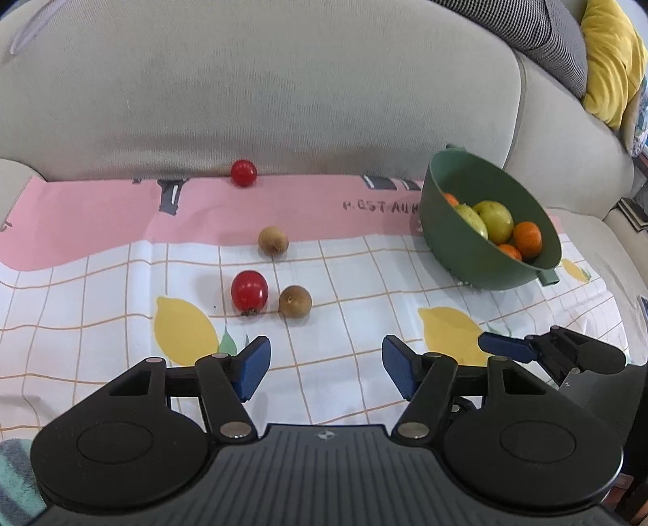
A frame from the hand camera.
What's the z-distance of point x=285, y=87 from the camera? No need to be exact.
Maybe 12 in.
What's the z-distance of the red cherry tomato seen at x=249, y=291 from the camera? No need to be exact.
Maybe 9 in.
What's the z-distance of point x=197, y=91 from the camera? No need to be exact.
Maybe 11 in.
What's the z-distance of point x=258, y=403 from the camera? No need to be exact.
Maybe 8 in.
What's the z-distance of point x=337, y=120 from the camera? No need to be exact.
Maybe 14 in.
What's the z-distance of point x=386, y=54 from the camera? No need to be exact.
Maybe 12 in.
